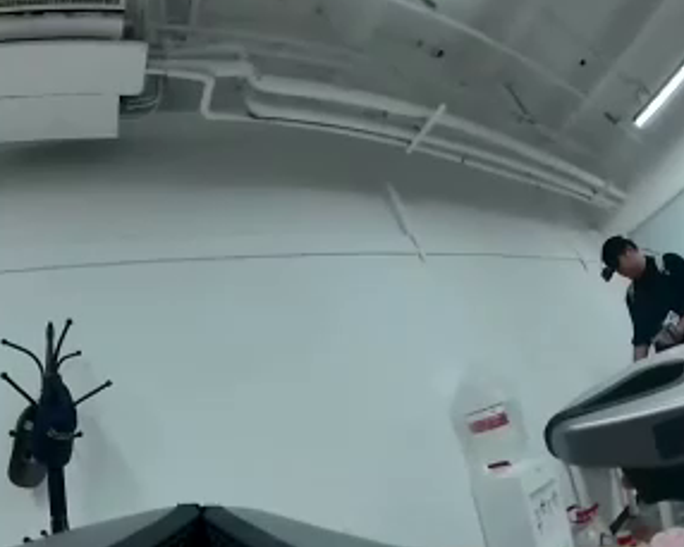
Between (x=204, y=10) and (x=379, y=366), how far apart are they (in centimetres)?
222.6

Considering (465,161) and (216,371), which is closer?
(216,371)

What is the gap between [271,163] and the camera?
2.235m

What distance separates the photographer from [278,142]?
2.412 metres

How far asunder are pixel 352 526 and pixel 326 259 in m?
1.274

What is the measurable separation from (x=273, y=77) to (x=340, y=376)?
1.422m

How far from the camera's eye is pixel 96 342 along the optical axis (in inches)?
44.04

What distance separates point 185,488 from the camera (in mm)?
1007

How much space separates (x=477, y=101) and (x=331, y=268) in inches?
86.89

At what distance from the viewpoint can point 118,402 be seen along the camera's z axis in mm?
1044

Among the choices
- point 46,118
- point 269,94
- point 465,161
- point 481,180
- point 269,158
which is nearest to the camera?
point 46,118

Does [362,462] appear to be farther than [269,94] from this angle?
No

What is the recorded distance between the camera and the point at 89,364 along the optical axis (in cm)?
106.1

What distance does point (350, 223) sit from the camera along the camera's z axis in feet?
7.295

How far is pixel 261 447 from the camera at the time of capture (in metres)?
1.232

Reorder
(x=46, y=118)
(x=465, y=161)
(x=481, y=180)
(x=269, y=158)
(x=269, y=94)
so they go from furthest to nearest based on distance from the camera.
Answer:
(x=481, y=180) → (x=465, y=161) → (x=269, y=158) → (x=269, y=94) → (x=46, y=118)

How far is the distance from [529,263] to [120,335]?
309.2cm

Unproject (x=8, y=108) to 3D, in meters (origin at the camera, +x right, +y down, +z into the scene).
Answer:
(-1.381, -0.839, 1.118)

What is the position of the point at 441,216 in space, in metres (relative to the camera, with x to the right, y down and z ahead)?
(0.720, -0.415, 2.782)

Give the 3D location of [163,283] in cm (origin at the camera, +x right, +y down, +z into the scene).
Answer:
(-74.4, 2.4, 141.2)

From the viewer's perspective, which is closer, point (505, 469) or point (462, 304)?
point (505, 469)

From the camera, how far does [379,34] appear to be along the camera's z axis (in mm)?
2697

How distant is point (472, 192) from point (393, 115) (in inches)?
52.62
